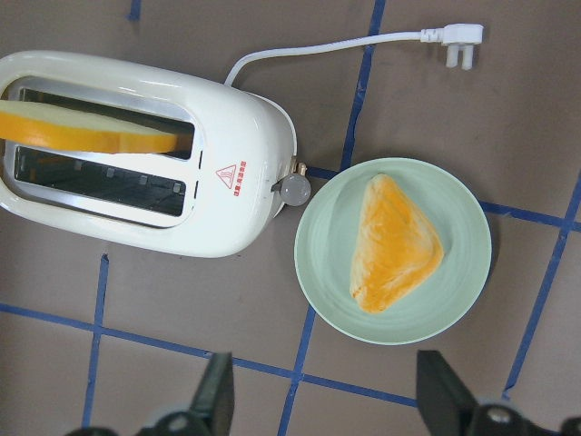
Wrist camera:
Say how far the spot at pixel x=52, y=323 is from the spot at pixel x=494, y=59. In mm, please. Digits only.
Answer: 572
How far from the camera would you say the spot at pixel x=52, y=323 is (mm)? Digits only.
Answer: 510
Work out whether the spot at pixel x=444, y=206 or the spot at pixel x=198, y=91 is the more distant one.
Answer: spot at pixel x=444, y=206
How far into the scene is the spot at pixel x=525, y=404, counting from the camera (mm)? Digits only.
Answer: 474
